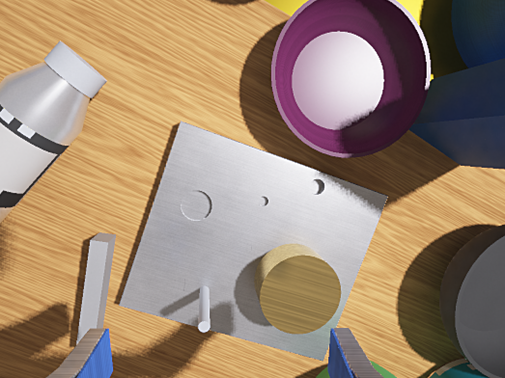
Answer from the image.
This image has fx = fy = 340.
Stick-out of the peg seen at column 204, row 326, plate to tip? ~46 millimeters
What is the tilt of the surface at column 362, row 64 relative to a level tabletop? ~0°
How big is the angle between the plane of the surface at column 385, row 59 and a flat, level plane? ~39°
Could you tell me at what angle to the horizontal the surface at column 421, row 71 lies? ~74°
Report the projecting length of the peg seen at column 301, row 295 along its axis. ~25 millimeters
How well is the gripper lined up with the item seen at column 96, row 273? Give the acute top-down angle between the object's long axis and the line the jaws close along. ~80°
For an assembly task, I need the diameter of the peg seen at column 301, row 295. ~52 millimeters
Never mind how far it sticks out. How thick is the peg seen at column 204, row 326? ~6 millimeters
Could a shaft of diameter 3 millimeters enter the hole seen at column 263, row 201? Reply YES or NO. YES
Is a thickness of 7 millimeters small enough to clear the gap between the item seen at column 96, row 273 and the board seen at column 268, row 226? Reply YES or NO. YES
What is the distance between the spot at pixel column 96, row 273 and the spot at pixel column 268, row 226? ~113 millimeters
